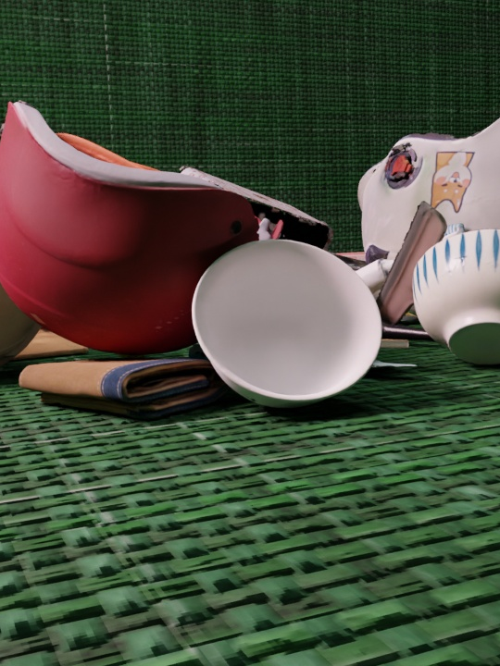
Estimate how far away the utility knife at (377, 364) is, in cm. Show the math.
Opposite edges: (189, 349), (406, 367)
Real size across the line of sight ≈ 17.1 cm
Size in the image = √((406 - 189)² + (367 - 349)²) = 218 px
Focal length ≈ 850 px
Depth = focal length · real size / size in the image = 850 · 17.1 / 218 = 66.7 cm
